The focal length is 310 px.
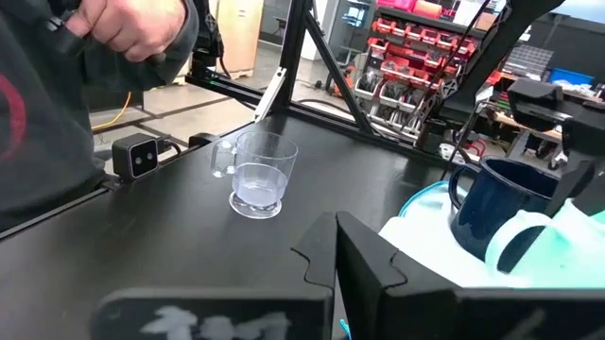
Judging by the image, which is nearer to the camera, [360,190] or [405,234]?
[405,234]

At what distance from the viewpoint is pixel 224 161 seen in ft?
1.158

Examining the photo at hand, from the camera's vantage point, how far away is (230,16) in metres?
3.366

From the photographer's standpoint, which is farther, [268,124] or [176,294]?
[268,124]

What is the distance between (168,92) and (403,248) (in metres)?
3.459

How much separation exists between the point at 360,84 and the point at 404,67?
343 millimetres

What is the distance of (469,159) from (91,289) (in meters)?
0.703

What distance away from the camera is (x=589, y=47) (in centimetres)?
336.6

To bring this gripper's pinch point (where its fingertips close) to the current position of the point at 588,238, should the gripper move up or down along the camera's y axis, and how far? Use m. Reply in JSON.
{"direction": "down", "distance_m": 0.029}

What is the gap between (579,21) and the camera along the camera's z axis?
333.5 centimetres

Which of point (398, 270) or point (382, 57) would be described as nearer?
point (398, 270)

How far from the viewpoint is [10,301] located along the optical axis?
0.715ft

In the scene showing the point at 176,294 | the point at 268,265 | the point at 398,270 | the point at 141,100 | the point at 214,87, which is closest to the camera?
the point at 176,294

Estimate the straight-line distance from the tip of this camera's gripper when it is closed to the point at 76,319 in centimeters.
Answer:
22.5

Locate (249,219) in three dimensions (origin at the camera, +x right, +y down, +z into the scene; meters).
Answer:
(-0.067, 0.059, 0.362)

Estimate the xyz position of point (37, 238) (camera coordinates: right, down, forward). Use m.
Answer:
(-0.241, 0.061, 0.270)

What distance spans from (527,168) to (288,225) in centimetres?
28.0

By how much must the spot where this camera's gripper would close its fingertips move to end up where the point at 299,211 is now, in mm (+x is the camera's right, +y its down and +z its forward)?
(-19, 35, 291)

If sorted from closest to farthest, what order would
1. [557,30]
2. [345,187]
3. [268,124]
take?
[345,187] → [268,124] → [557,30]

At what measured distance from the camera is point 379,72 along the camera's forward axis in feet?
7.597

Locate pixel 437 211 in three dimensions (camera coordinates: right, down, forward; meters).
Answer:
(0.166, 0.052, 0.384)

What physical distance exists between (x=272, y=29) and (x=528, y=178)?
442.5cm

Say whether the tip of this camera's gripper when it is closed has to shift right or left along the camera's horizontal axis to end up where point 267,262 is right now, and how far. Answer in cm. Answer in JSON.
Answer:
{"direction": "left", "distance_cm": 4.9}

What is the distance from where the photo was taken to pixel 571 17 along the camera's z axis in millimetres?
3347

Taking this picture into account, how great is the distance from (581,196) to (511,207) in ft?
0.202

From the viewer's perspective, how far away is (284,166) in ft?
1.139

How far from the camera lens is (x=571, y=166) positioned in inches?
9.22
